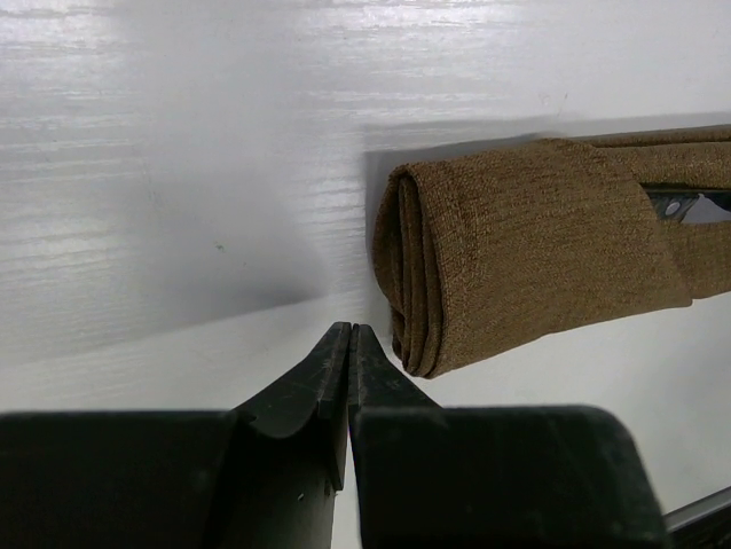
(1) Farther one, the spot at pixel (5,353) or the spot at pixel (704,63)?
Solution: the spot at pixel (704,63)
(2) Distance of the spot at pixel (574,253) from the lens?
Solution: 15.9 cm
(3) For this image, determine the depth of the spot at pixel (324,253).
Solution: 15.5 cm
(4) What's the depth to the spot at pixel (290,212)?
Solution: 14.4 cm
(5) What distance separates the spot at pixel (443,289) from the spot at pixel (159,261)?
Solution: 8.8 cm
(6) Please report the distance between the lens and the spot at pixel (443,289).
Solution: 14.1 cm
